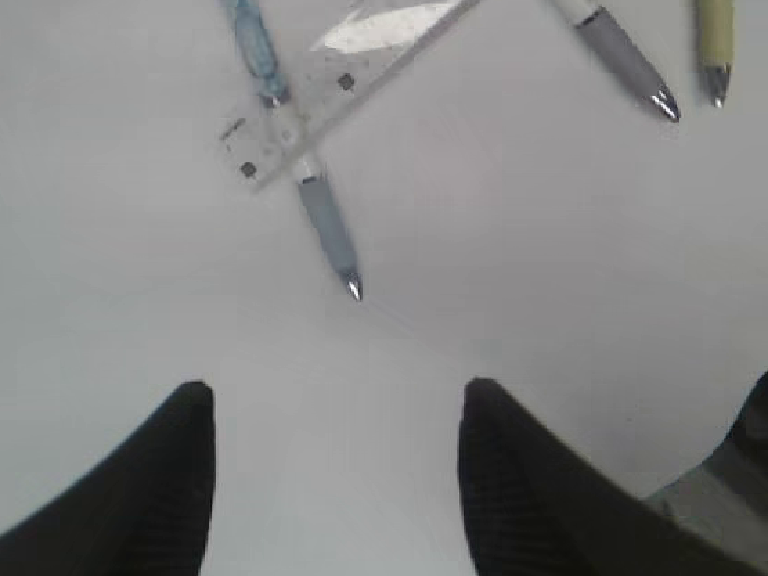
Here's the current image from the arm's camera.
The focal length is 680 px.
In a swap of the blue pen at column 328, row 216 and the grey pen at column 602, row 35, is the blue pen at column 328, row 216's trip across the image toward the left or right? right
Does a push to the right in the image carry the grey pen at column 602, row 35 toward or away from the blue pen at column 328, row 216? away from
